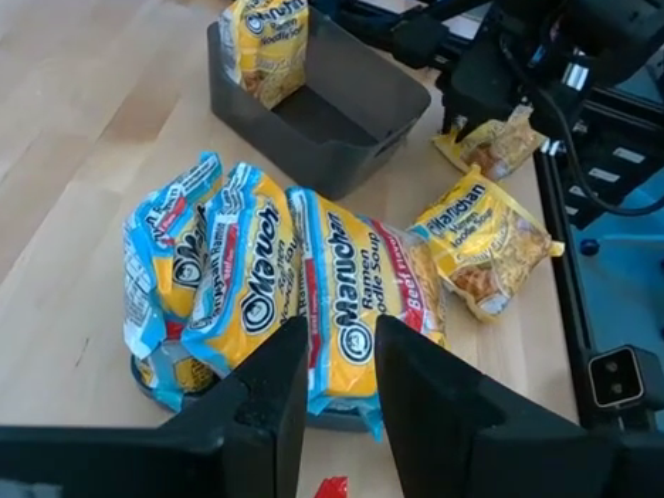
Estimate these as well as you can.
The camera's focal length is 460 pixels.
Distance of the point at column 273, row 70 from the lens? Answer in centimetres. Just the number. -> 45.5
the depth at the blue-edged packets at pixel column 251, row 270? Answer in centimetres. Just the number. -> 22.2
between the point at column 92, row 46 and the point at column 331, row 453 which is further from camera -> point at column 92, row 46
Which has more distance from the camera: the point at column 29, row 51 or the point at column 21, row 312? -> point at column 29, row 51
What distance is the point at column 53, row 400 from the camera at? Answer in centimetres. Just the number. -> 28.2
At what distance from the camera does the point at column 141, row 352 appear? Answer in centimetres. Just the number. -> 22.6
Work out how far the point at column 53, row 400 is from the blue-edged packets at pixel column 251, row 270. Answer in centimetres. Just the number. -> 17.7
